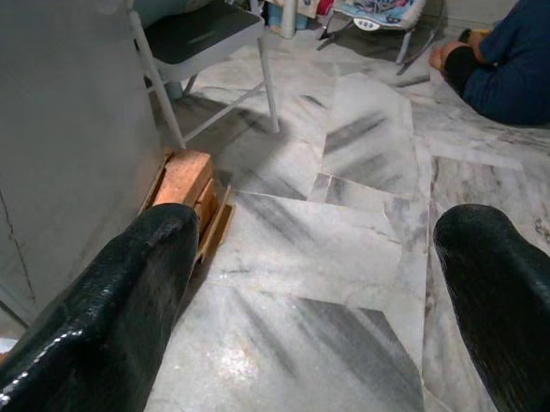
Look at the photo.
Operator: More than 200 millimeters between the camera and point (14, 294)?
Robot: yes
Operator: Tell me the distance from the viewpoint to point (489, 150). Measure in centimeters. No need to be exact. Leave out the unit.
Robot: 130
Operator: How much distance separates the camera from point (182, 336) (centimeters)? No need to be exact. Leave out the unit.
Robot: 81
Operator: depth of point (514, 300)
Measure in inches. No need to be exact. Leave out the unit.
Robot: 3
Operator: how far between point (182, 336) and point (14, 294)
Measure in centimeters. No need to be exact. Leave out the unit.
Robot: 41
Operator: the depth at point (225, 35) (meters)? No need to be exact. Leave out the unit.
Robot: 0.94
